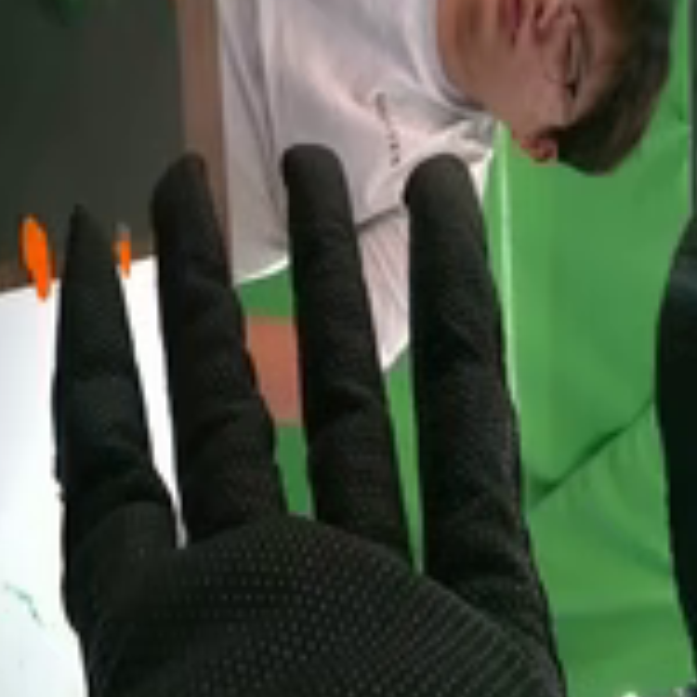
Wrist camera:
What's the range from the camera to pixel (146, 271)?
321 millimetres.
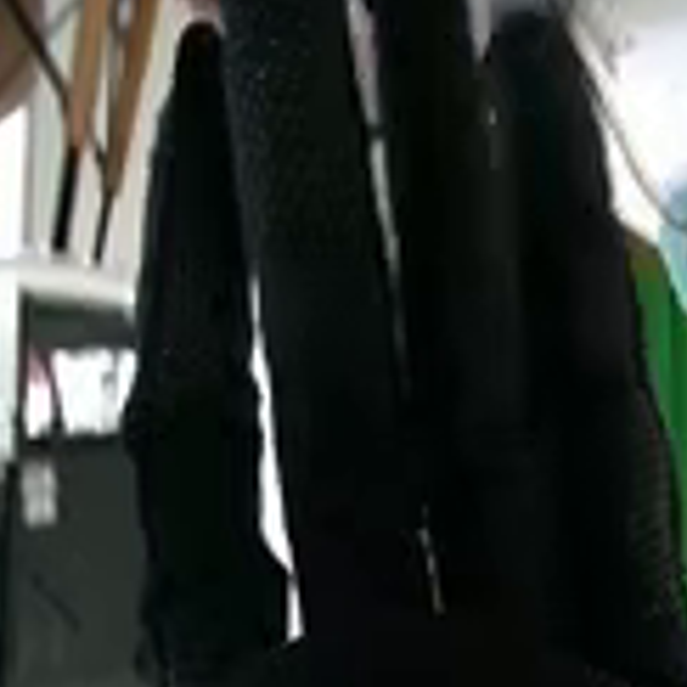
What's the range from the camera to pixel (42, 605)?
710 millimetres.
